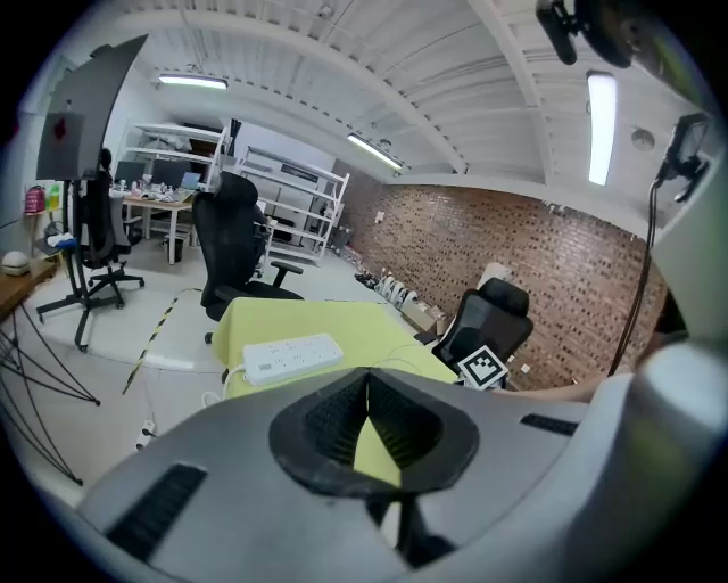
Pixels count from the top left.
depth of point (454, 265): 254 cm.
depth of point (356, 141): 235 cm.
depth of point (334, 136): 288 cm.
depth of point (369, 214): 455 cm.
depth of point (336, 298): 247 cm.
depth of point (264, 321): 45 cm.
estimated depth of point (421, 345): 63 cm.
